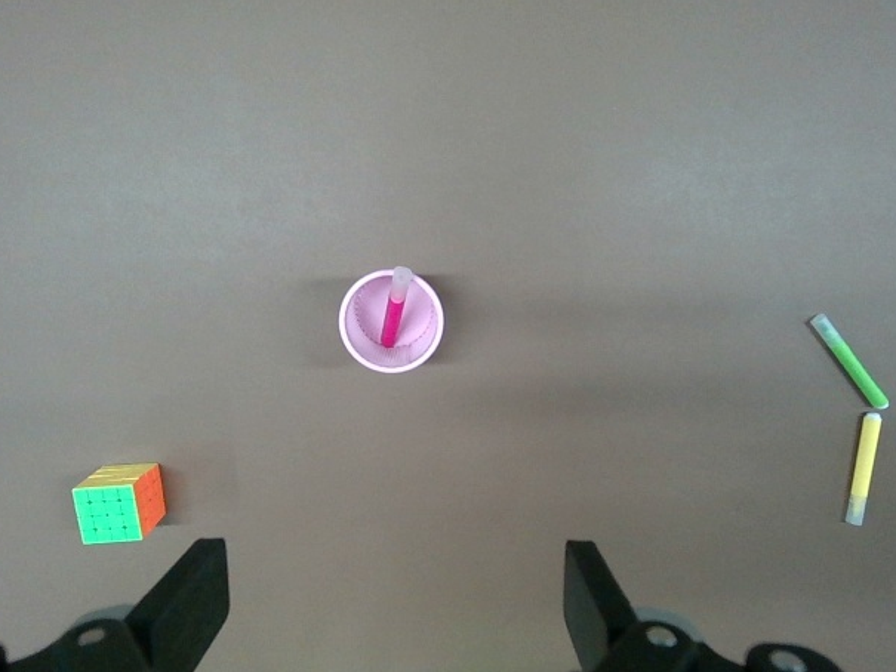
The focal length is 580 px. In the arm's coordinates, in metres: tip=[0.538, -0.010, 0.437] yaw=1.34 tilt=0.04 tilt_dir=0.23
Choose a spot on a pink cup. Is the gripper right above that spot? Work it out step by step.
Pink cup: at (424, 341)
Going straight down, the gripper lands at: (416, 364)
Error right in the picture ≈ 0.008 m
Error up in the picture ≈ 0.030 m
Picture right, in the arm's axes = (cos(yaw), sin(yaw)) = (cos(1.34), sin(1.34)) = (0.229, 0.973)
Picture up, in the arm's axes = (-sin(yaw), cos(yaw)) = (-0.973, 0.229)
Move = error right × picture right + error up × picture up = 0.008 × (0.229, 0.973) + 0.030 × (-0.973, 0.229) = (-0.027, 0.015) m
New position = tip + move = (0.538, -0.010) + (-0.027, 0.015) = (0.511, 0.005) m
Length of the move = √((-0.027)² + 0.015²) = 0.031 m
Lined up (within 0.02 m)? 0.031 ≥ 0.02, so no
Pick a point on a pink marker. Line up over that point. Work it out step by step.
Pink marker: at (402, 274)
Going straight down, the gripper lands at: (416, 364)
Error right in the picture ≈ -0.009 m
Error up in the picture ≈ 0.092 m
Picture right, in the arm's axes = (cos(yaw), sin(yaw)) = (cos(1.34), sin(1.34)) = (0.229, 0.973)
Picture up, in the arm's axes = (-sin(yaw), cos(yaw)) = (-0.973, 0.229)
Move = error right × picture right + error up × picture up = -0.009 × (0.229, 0.973) + 0.092 × (-0.973, 0.229) = (-0.092, 0.012) m
New position = tip + move = (0.538, -0.010) + (-0.092, 0.012) = (0.446, 0.002) m
Length of the move = √((-0.092)² + 0.012²) = 0.093 m
Lined up to begin with (within 0.02 m)? 0.093 ≥ 0.02, so no
